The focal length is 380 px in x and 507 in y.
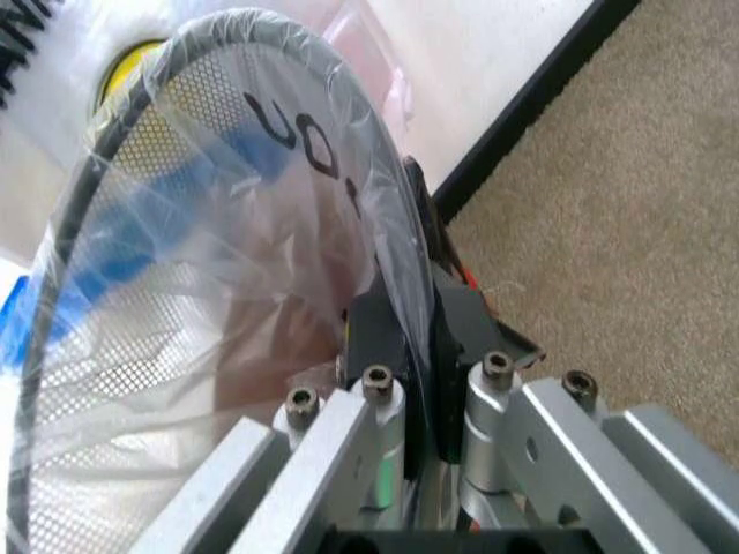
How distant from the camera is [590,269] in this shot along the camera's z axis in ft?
1.340

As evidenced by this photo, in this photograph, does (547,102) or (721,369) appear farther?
(547,102)

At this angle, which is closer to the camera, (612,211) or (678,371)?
(678,371)

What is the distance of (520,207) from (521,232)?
28 mm

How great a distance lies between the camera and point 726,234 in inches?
13.75

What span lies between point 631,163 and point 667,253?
9.1 centimetres

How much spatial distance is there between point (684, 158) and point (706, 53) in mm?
100

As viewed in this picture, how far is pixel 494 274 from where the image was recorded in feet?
1.551

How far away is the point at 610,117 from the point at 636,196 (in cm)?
9.0

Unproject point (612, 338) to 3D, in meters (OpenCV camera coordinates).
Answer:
(0.250, 0.044, 0.376)

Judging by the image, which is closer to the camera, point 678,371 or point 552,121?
point 678,371

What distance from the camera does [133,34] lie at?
28.1cm

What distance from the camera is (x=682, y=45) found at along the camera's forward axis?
423 mm

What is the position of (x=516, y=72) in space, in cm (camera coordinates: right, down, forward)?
(18.5, -19.2, 45.5)

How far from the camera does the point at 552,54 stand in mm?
461

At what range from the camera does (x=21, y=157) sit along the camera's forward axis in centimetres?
28.9

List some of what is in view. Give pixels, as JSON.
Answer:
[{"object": "bin", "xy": [110, 139]}]

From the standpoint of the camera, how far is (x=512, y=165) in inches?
19.80
